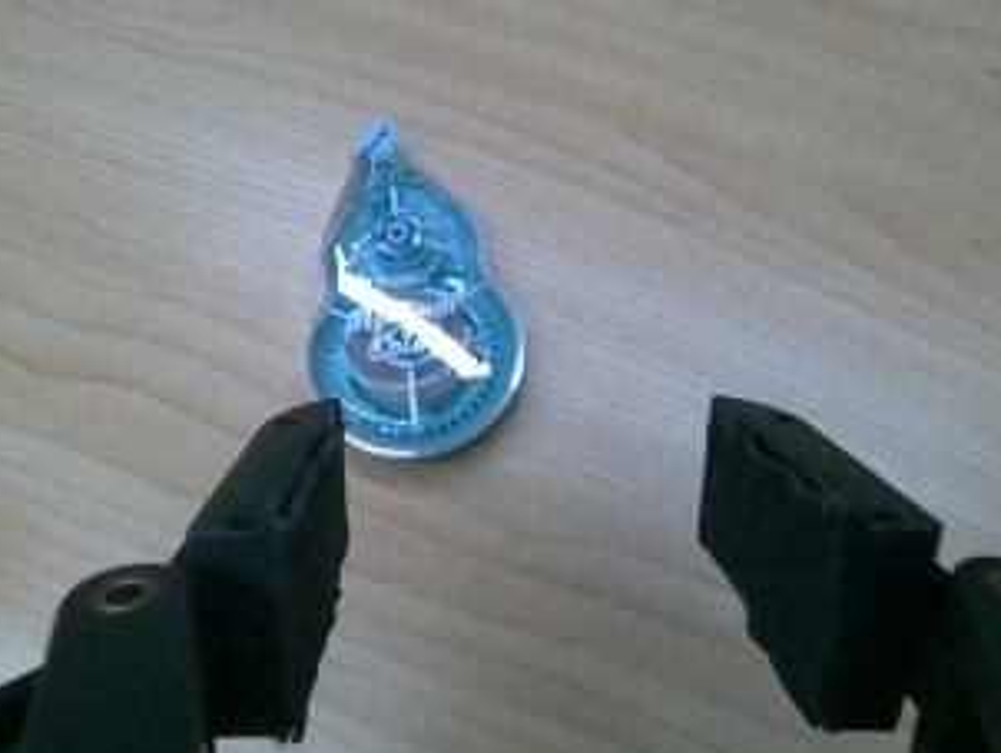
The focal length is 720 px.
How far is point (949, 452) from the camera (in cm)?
16.1
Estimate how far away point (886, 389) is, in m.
0.168
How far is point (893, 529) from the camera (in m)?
0.066
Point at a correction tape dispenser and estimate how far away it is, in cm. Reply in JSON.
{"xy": [412, 349], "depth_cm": 16.3}
